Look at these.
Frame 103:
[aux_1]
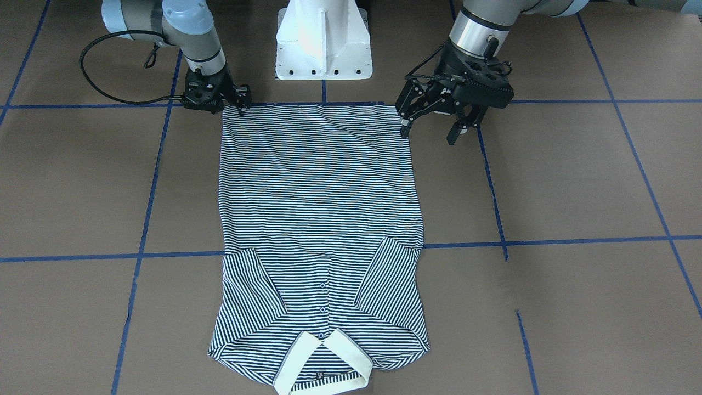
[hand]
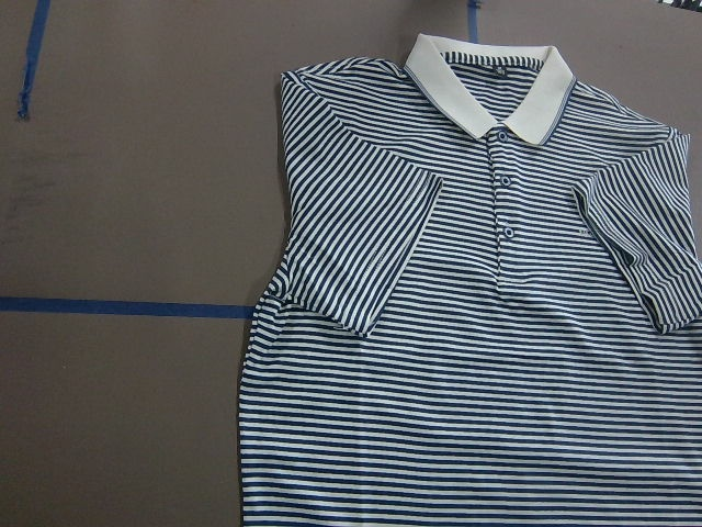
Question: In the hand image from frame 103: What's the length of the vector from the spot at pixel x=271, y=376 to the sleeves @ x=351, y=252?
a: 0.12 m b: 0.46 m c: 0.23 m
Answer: a

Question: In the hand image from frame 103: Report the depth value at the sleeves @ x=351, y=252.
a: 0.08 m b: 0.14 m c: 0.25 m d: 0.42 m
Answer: d

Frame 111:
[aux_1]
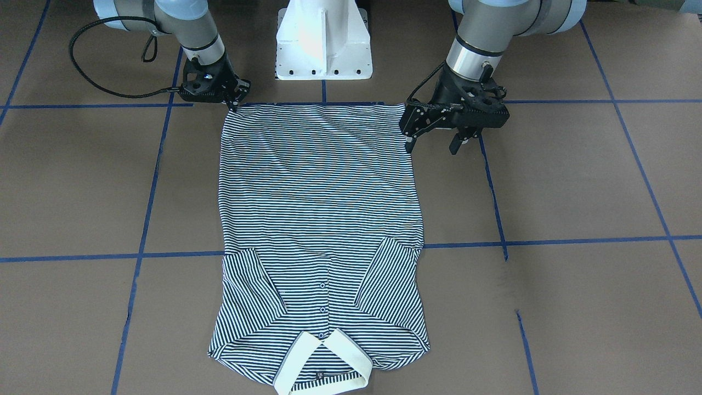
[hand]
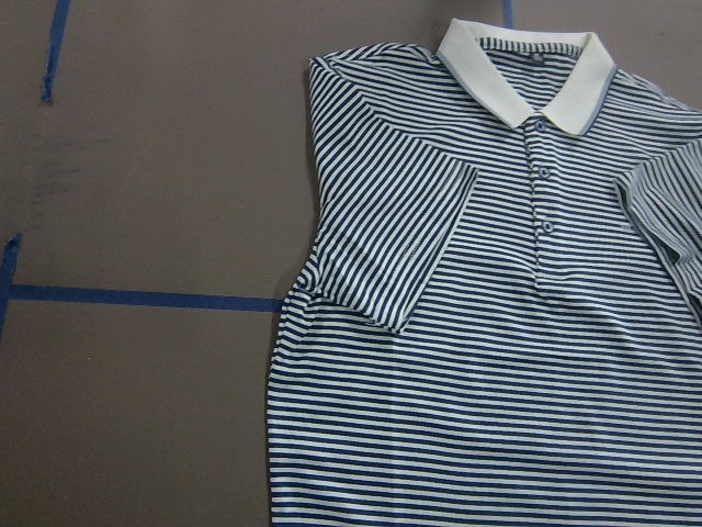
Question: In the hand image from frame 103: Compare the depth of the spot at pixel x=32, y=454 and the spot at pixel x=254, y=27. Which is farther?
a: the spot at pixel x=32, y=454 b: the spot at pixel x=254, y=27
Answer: b

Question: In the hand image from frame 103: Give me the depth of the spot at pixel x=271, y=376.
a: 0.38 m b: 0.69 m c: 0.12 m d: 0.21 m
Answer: a

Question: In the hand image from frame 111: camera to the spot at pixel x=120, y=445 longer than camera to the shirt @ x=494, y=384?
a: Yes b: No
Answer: b

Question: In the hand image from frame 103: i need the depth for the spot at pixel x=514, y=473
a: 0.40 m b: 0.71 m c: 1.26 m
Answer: a

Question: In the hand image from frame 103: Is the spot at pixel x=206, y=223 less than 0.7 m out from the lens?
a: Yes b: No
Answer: a

